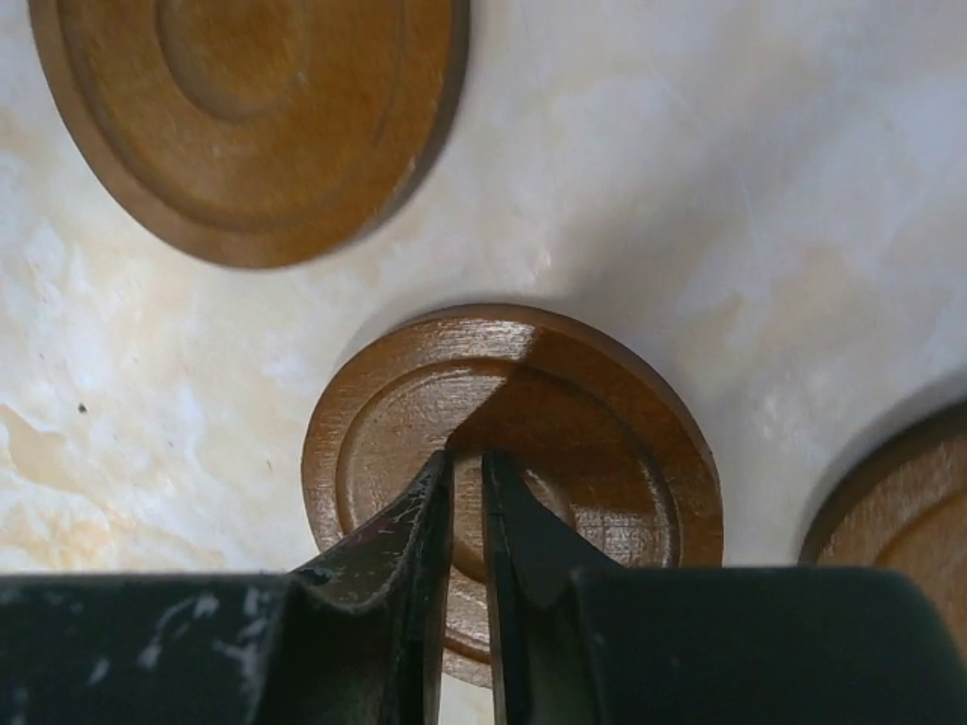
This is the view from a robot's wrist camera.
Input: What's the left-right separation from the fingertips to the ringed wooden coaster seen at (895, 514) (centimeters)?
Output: 8.7 centimeters right
